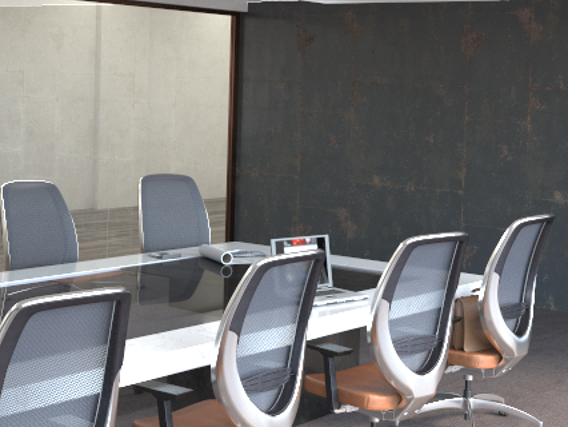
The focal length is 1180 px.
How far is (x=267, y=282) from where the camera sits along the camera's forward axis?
4347 mm

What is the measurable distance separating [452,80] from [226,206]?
2789 mm

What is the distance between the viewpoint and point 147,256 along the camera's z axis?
6854mm

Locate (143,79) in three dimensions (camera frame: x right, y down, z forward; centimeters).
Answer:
(-125, -120, 1062)

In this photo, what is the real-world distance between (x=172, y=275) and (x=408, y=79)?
461 cm

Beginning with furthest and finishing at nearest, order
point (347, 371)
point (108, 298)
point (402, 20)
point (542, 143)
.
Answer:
point (402, 20) > point (542, 143) > point (347, 371) > point (108, 298)

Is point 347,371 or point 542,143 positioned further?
point 542,143

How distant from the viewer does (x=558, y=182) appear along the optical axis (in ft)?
30.9

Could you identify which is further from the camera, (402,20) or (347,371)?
(402,20)

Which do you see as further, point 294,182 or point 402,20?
point 294,182

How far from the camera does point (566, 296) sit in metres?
9.46

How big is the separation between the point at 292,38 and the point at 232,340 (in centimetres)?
714

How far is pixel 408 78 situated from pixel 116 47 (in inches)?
101

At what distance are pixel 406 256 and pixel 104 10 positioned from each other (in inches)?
237

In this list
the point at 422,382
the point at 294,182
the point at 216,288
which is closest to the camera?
the point at 422,382

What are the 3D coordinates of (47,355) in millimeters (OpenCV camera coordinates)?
(-684, 410, 3524)

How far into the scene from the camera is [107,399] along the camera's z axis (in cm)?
368

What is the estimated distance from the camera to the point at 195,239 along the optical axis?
756cm

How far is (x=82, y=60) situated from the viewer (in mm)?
10058

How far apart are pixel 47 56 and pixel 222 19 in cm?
212

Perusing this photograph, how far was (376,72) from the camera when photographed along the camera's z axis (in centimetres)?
1049

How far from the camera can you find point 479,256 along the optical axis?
9943 millimetres

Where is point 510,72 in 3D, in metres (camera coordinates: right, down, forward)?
(1.87, -1.16, 9.63)
